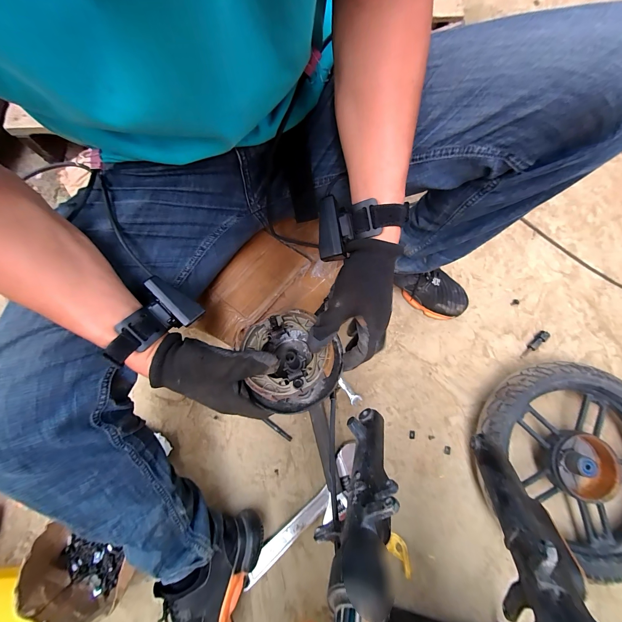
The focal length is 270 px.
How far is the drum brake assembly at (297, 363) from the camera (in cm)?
32.6
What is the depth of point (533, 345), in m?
0.62
